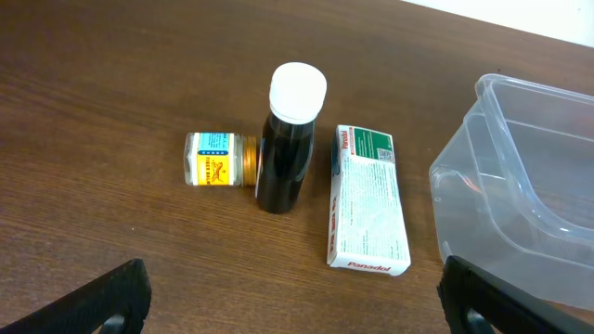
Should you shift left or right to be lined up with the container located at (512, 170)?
For the container located at (512, 170), it's right.

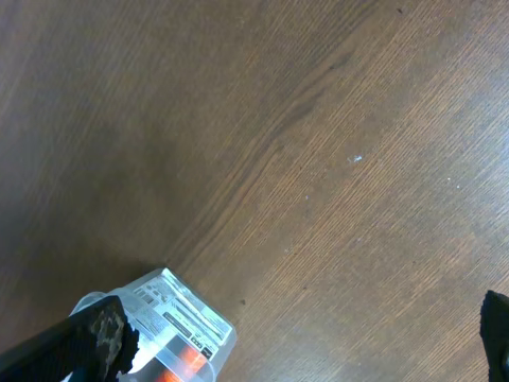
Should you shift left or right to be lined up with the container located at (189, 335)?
For the container located at (189, 335), it's left.

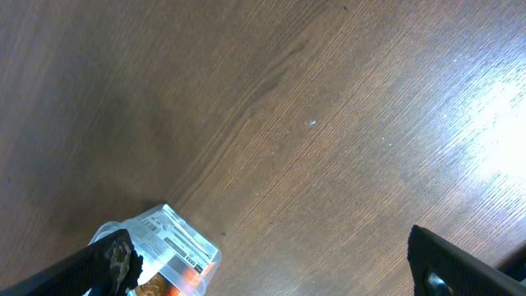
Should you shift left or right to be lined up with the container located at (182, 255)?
For the container located at (182, 255), it's left.

